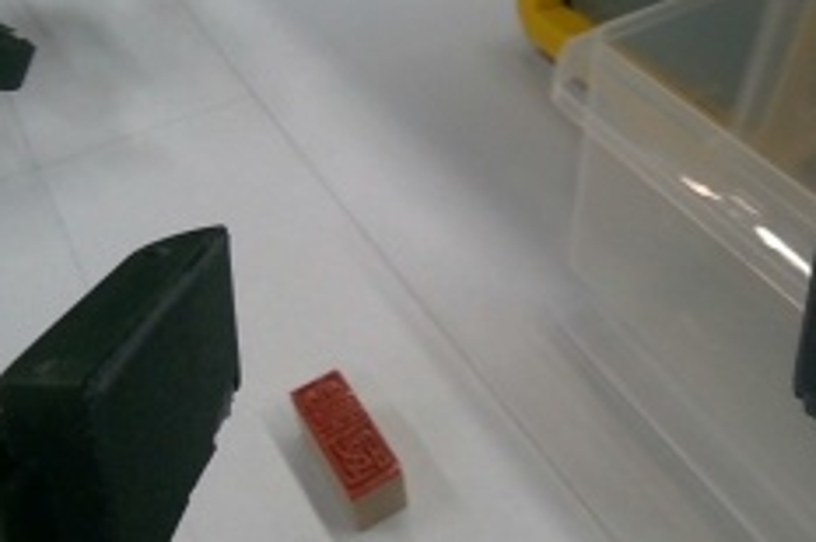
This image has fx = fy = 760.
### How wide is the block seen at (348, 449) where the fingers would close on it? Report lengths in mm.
Something like 16 millimetres.

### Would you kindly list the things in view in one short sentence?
There is a small red-topped block, a clear plastic container, part of a yellow object, dark gripper fingers and a white surface.

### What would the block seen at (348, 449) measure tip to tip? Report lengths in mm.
41 millimetres end to end.

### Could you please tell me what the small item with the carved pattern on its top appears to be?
It appears to be a small rectangular seal or stamp with a red carved face.

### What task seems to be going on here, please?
Possibly picking up a small object

